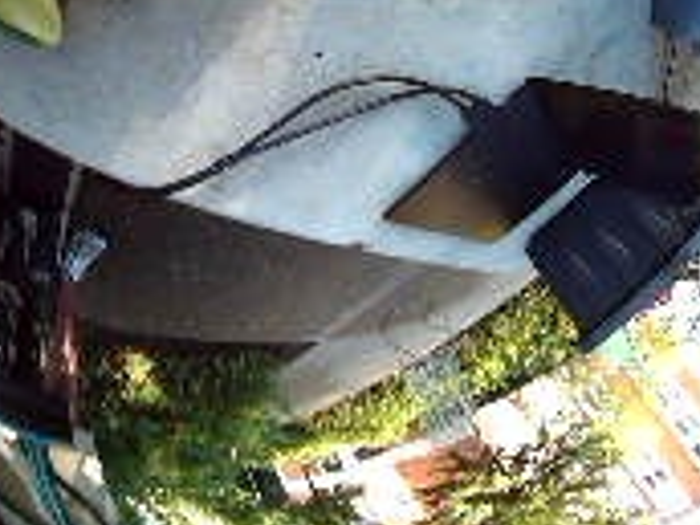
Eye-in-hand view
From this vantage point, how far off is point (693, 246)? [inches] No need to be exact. Roughly 15 in.
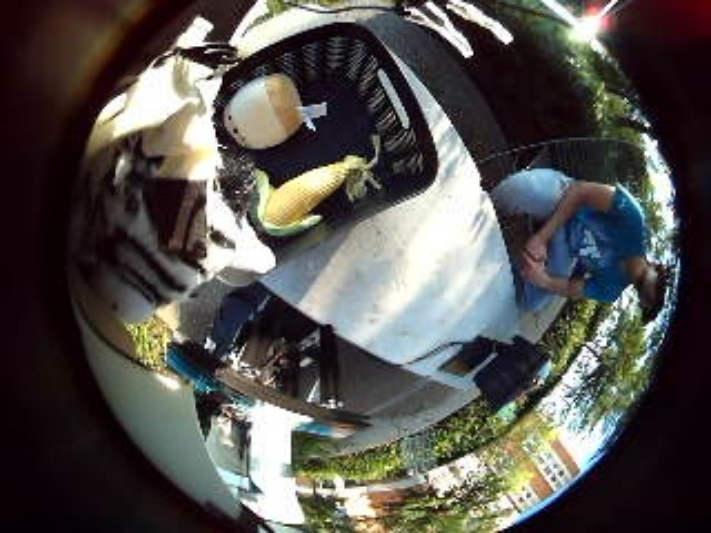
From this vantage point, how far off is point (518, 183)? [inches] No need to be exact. Roughly 17 in.
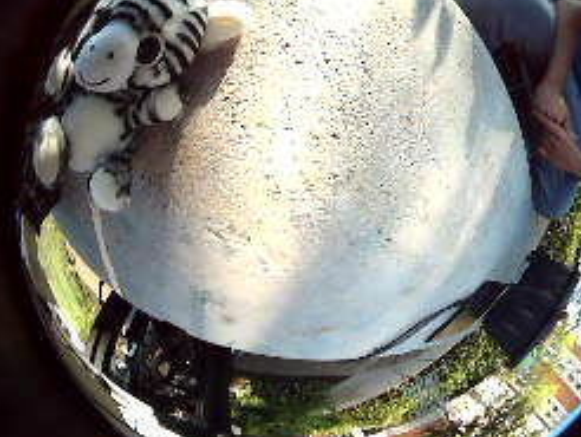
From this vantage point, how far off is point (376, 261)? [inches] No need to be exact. Roughly 7 in.
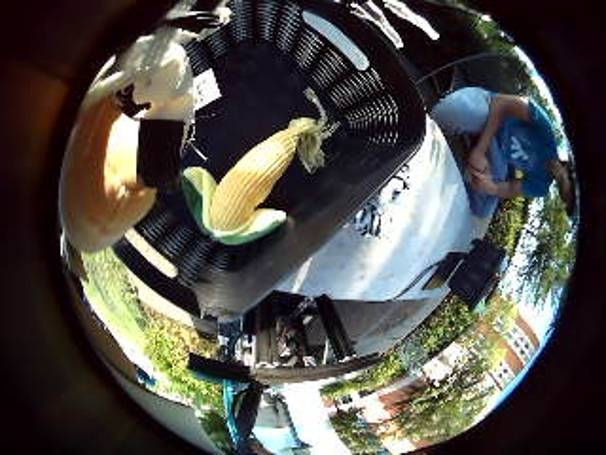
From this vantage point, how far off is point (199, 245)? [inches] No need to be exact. Roughly 8 in.
